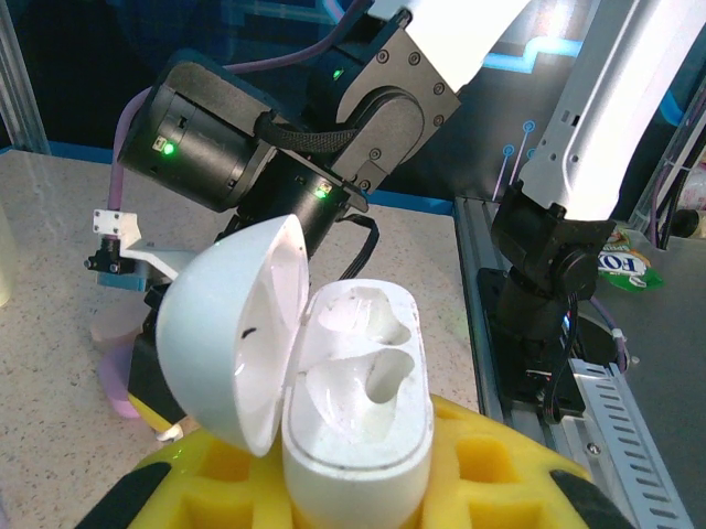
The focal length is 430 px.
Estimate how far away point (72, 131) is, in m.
0.73
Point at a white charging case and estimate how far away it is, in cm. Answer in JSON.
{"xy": [256, 358], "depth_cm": 5.8}
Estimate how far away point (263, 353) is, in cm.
6.0
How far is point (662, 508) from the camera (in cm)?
29.7
